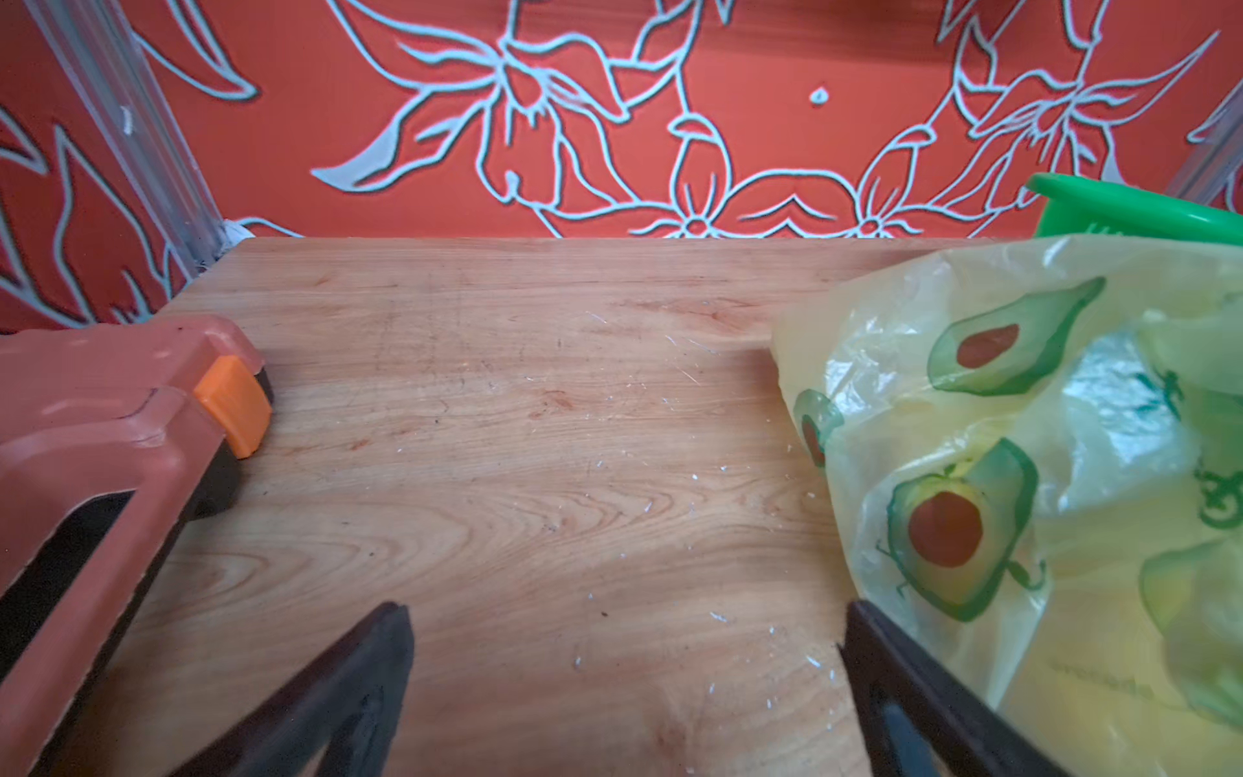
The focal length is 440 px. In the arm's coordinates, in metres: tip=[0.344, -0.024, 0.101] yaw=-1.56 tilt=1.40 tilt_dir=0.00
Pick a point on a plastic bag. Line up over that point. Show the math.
Plastic bag: at (1012, 390)
Spot straight below the gripper: (617, 758)
Error right in the image ~ 0.142 m
Error up in the image ~ 0.078 m
Image right, in the arm's axes = (cos(yaw), sin(yaw)) = (cos(-1.56), sin(-1.56)) = (0.011, -1.000)
Image up, in the arm's axes = (-sin(yaw), cos(yaw)) = (1.000, 0.011)
Move = error right * image right + error up * image up = 0.142 * (0.011, -1.000) + 0.078 * (1.000, 0.011) = (0.080, -0.141) m
Target = tip + move = (0.344, -0.024) + (0.080, -0.141) = (0.424, -0.165) m
Length of the move = sqrt(0.080**2 + (-0.141)**2) = 0.162 m
Lined up to begin with (within 0.02 m)? 0.162 >= 0.02, so no
